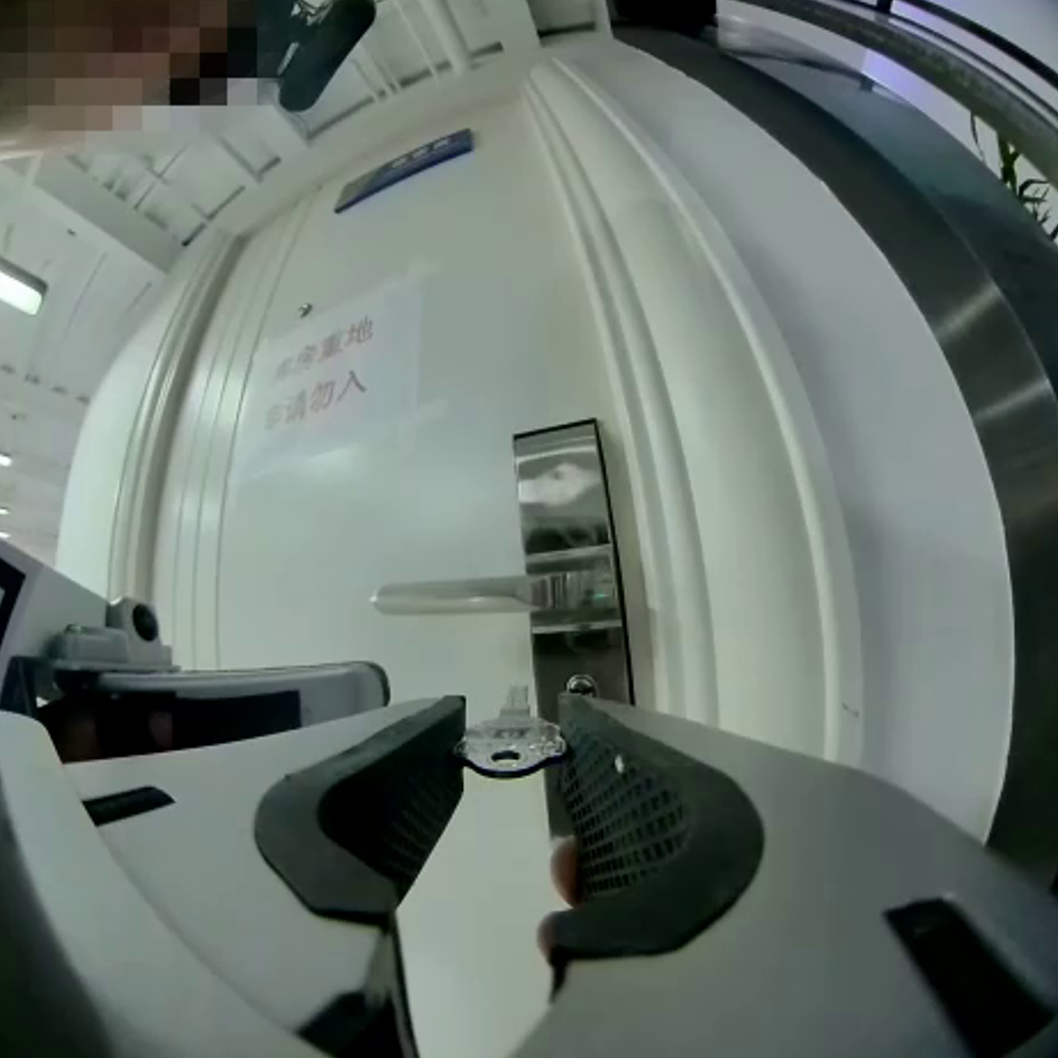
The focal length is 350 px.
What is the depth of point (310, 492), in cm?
34.7
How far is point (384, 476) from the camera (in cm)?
31.7
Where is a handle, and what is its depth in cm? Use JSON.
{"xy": [522, 590], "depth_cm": 18.5}
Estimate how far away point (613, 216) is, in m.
0.246
